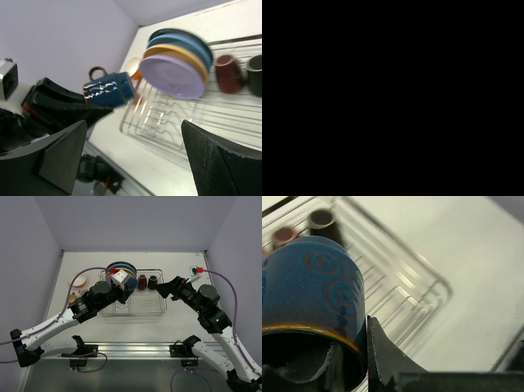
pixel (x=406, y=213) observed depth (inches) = 23.1
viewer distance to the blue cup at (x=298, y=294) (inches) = 4.2
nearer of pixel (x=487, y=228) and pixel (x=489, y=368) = pixel (x=489, y=368)
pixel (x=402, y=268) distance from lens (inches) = 20.5
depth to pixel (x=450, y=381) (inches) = 1.4
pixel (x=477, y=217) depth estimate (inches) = 24.8
